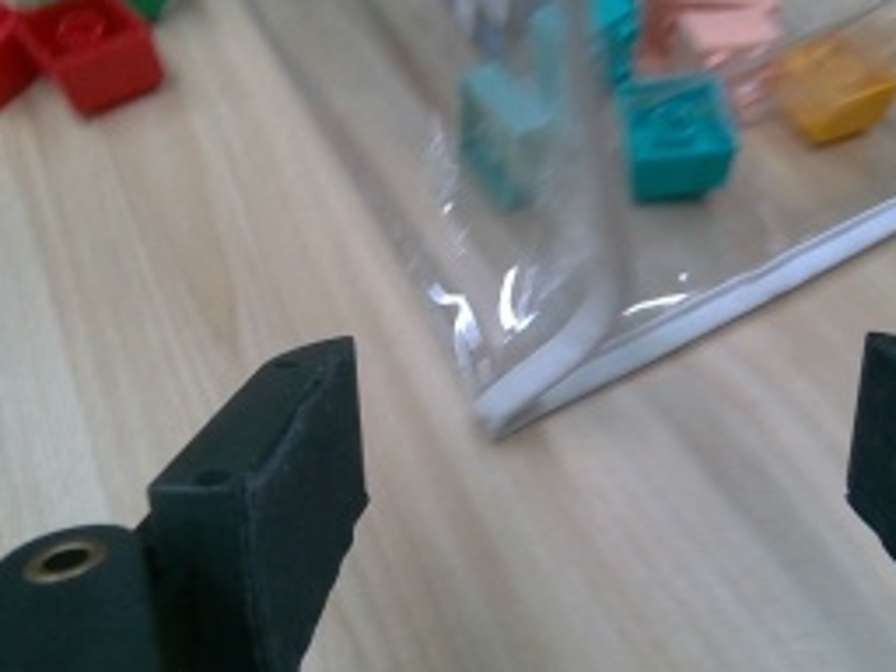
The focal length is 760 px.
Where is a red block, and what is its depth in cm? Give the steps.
Pixel: (85, 36)
Edges: (42, 70), (149, 25)
Size in the image = √((149 - 42)² + (70 - 25)²) = 116 px
True size ≈ 3.4 cm
Depth = focal length × true size / size in the image = 760 × 3.4 / 116 = 22.3 cm
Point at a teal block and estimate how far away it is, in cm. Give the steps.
Pixel: (673, 110)
Edges: (671, 77), (689, 198)
Size in the image = √((689 - 671)² + (198 - 77)²) = 122 px
True size ≈ 3.9 cm
Depth = focal length × true size / size in the image = 760 × 3.9 / 122 = 24.3 cm
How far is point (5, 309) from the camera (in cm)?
20.4
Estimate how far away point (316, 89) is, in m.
0.264
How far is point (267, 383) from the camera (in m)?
0.086
